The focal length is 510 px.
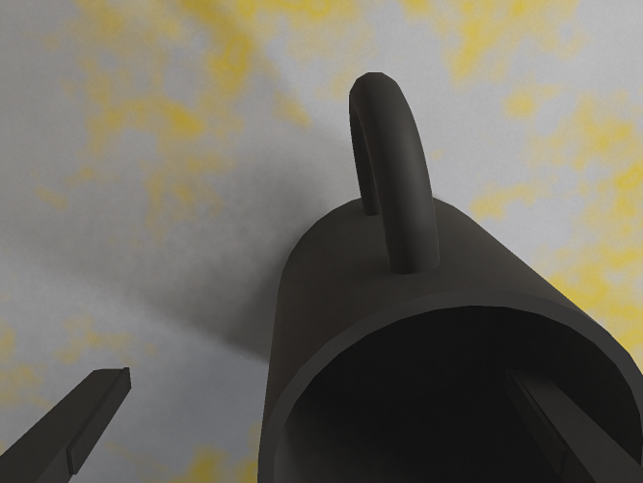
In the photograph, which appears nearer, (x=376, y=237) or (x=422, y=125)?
(x=376, y=237)

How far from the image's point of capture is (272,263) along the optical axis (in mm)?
167

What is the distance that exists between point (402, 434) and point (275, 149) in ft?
0.32

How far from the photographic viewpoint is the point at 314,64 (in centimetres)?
14.9

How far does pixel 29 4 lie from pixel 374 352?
5.73 inches

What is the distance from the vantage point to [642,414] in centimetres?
9.5

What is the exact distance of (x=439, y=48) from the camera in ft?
0.49

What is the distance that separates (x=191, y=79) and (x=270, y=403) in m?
0.10

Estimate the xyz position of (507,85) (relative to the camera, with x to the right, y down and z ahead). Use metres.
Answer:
(0.056, -0.047, 0.152)

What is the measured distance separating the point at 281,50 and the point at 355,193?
4.7cm

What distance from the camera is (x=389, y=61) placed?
0.490 feet

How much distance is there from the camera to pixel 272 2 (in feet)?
0.47

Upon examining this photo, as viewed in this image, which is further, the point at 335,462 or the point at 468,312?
the point at 468,312

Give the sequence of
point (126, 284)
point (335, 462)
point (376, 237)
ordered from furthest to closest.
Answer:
1. point (126, 284)
2. point (335, 462)
3. point (376, 237)

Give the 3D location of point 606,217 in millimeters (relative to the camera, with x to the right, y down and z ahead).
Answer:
(93, -8, 166)

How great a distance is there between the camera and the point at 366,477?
0.467 ft

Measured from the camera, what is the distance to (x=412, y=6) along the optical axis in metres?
0.14
